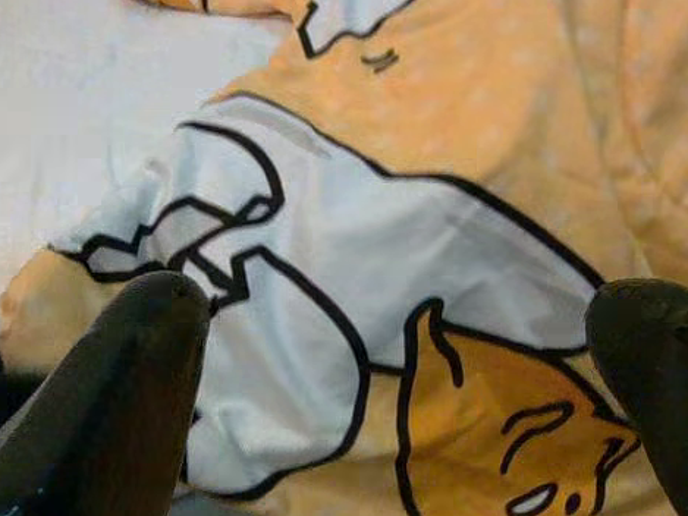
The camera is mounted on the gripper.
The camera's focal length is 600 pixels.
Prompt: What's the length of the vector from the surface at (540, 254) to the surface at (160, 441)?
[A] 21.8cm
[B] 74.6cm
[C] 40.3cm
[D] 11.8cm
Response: A

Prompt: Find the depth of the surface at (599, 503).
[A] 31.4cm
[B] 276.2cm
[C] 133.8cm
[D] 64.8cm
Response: A

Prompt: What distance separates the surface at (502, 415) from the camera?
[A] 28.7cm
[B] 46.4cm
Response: A

